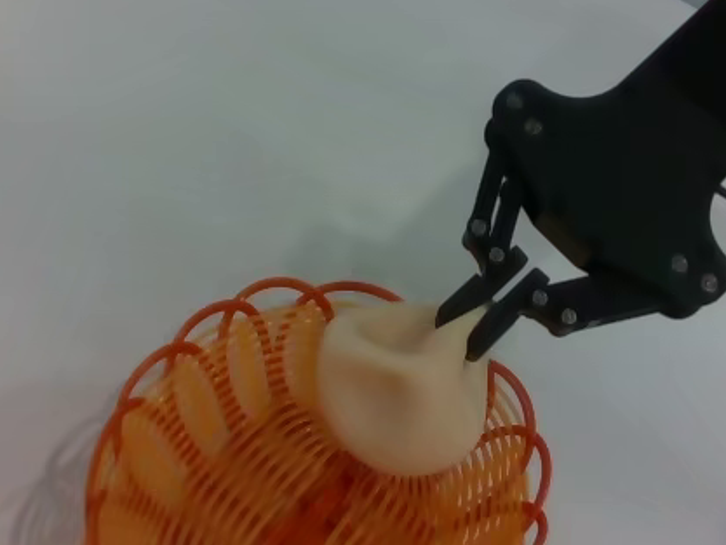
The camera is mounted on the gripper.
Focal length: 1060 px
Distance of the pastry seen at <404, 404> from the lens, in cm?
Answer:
32.6 centimetres.
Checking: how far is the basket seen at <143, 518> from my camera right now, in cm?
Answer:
32.1 centimetres.
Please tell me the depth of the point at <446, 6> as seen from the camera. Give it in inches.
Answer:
27.4 inches.
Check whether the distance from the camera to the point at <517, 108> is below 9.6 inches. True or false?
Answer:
False.
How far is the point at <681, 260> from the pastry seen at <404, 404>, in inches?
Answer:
3.6 inches.
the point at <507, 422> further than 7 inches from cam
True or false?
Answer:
True.
